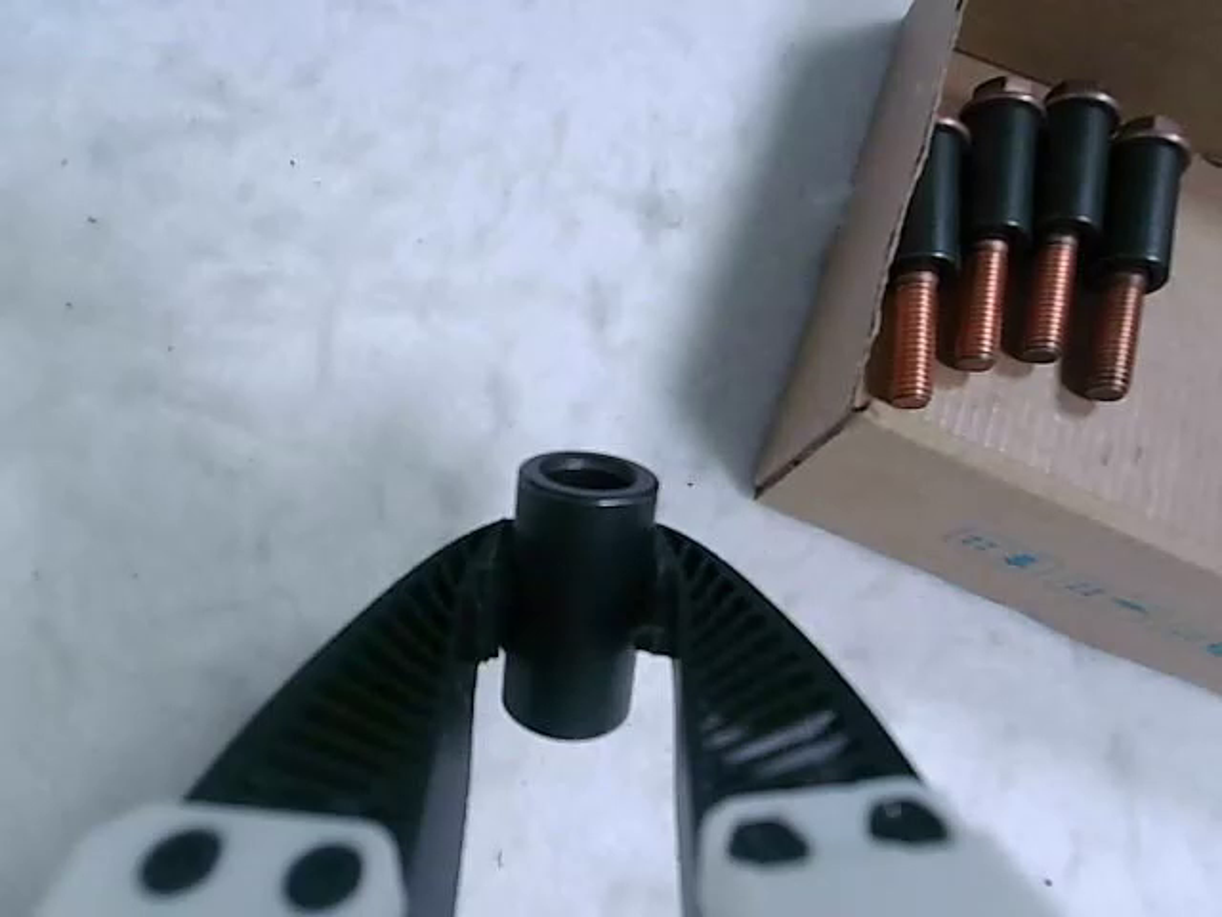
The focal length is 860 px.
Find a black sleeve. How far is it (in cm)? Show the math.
Position in the image: (579, 631)
Endpoints: (570, 738), (593, 454)
Size in pixels = √((593 − 570)² + (738 − 454)²) = 285 px
Physical size ≈ 4.2 cm
Distance from the camera = focal length × physical size ÷ size in pixels = 860 × 4.2 ÷ 285 = 12.7 cm
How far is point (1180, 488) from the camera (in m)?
0.20
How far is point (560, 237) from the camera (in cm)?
20.9
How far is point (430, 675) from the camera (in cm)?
10.1
